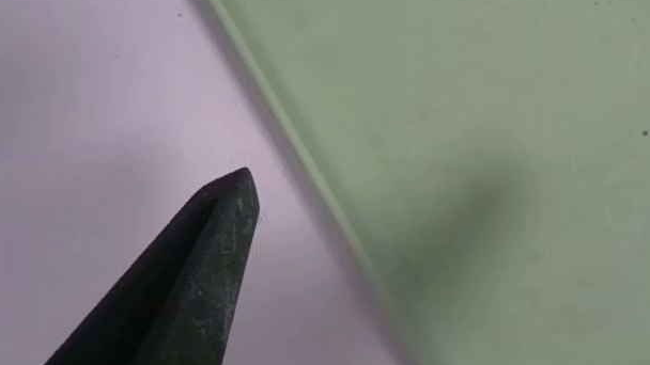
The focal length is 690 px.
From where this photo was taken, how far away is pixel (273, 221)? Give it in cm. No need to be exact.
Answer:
20
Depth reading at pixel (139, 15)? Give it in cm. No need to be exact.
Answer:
21
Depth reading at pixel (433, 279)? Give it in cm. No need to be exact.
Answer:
20
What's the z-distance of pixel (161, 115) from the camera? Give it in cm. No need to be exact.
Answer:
21
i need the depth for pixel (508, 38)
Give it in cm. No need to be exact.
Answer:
19
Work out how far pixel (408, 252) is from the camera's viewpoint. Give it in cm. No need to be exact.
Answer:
20
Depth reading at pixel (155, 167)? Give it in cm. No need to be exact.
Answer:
21
